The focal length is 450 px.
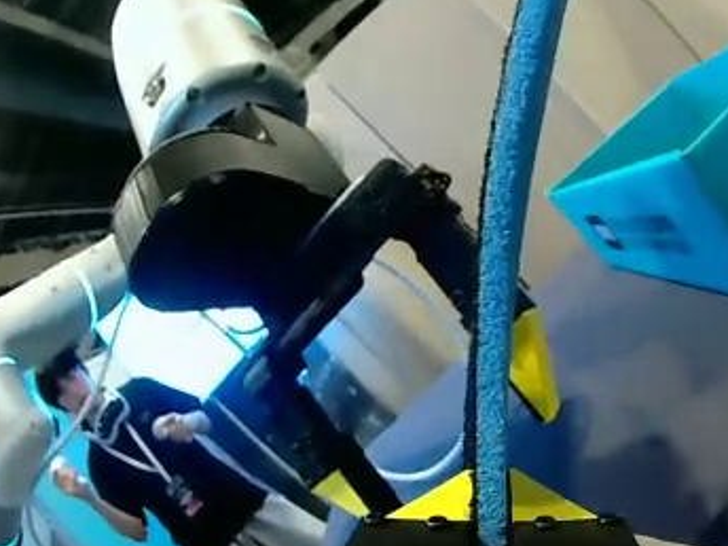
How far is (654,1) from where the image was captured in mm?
1487

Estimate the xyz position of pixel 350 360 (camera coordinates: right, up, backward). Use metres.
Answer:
(-0.074, -0.419, -2.137)

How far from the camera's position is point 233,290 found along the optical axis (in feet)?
0.590

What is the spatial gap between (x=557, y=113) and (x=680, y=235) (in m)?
1.455

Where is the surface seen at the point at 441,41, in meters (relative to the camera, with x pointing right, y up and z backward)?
(0.257, 0.954, -1.642)

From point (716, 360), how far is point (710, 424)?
0.062m

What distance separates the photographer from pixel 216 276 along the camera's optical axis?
165 millimetres

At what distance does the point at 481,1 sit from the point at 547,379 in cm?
180.9

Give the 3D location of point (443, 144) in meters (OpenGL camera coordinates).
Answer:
(0.303, 0.525, -1.751)

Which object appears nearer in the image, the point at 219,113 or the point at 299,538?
the point at 219,113

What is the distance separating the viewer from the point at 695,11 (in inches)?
54.43

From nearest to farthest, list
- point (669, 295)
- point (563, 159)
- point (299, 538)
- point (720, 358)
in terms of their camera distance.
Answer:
point (720, 358) → point (669, 295) → point (299, 538) → point (563, 159)

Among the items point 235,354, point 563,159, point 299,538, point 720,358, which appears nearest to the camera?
point 720,358

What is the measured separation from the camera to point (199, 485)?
126.5cm

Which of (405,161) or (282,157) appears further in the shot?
(405,161)

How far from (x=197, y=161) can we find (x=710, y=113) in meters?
0.691

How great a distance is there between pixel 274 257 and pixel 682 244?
1.077ft

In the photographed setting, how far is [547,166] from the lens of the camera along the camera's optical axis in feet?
5.293

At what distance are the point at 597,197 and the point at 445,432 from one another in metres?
0.396

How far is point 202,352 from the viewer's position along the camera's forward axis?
1.784 meters

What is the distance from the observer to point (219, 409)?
1.762 m

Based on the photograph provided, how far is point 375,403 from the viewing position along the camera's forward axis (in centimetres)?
214.9

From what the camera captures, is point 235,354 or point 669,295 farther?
point 235,354
